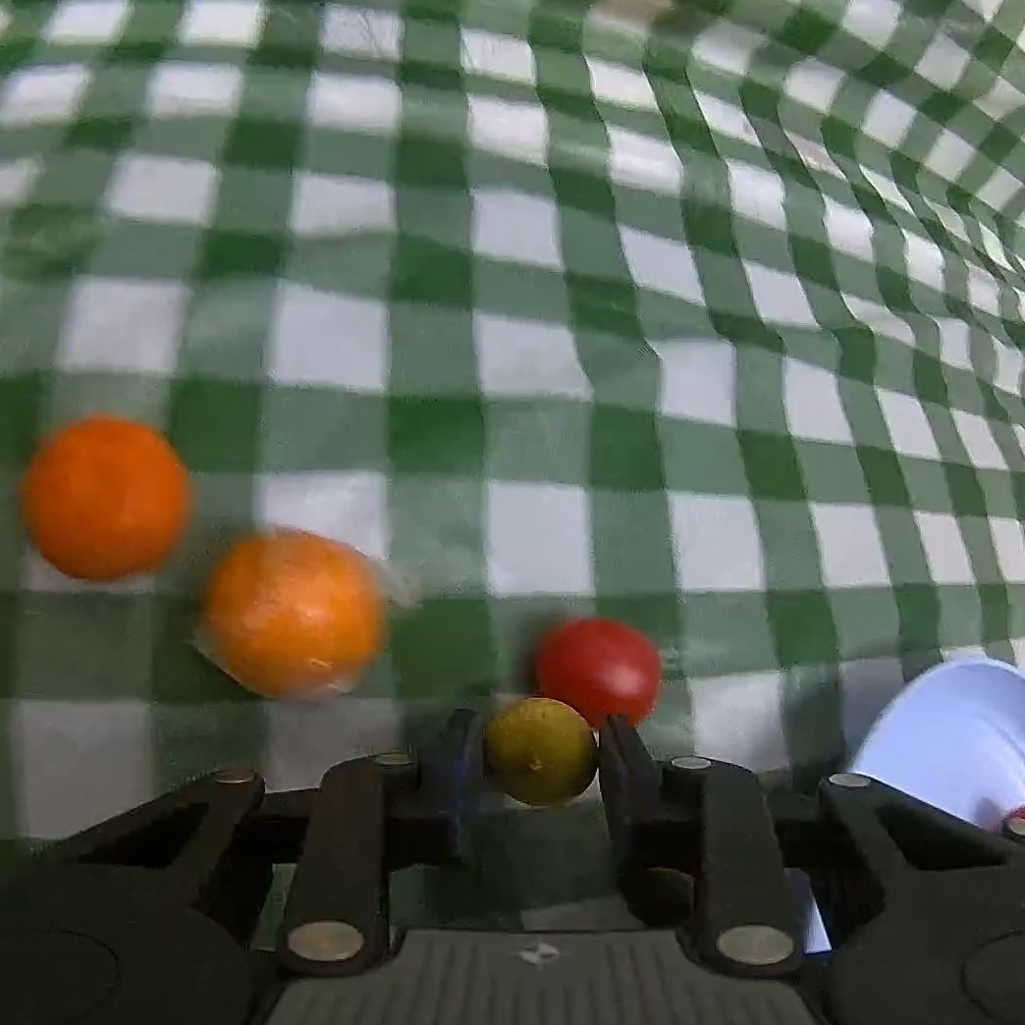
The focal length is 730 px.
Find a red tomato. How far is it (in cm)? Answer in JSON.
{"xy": [594, 666], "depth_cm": 18.5}
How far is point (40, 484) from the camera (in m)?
0.13
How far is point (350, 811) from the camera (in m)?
0.09
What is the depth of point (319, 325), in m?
0.20
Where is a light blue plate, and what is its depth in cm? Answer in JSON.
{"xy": [970, 740], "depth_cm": 24.2}
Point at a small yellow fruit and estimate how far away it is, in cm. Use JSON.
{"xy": [540, 740], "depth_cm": 14.3}
